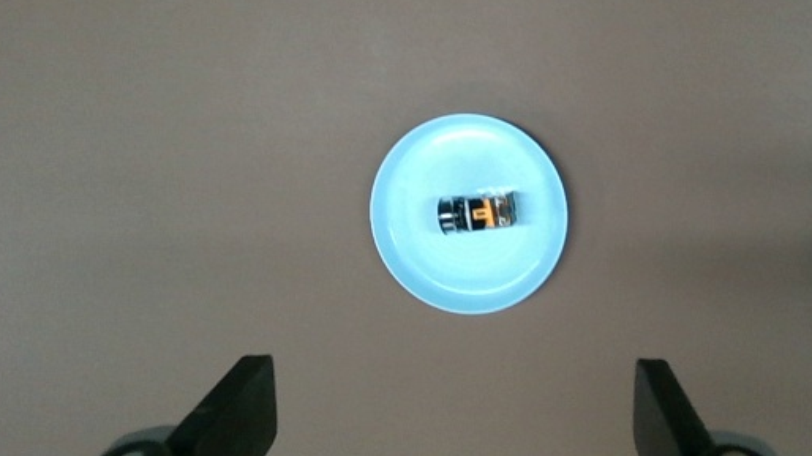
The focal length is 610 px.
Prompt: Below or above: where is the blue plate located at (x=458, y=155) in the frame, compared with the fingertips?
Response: above

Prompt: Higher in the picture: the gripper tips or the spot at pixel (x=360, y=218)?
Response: the spot at pixel (x=360, y=218)

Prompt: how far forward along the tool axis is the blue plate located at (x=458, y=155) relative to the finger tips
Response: 41.4 centimeters

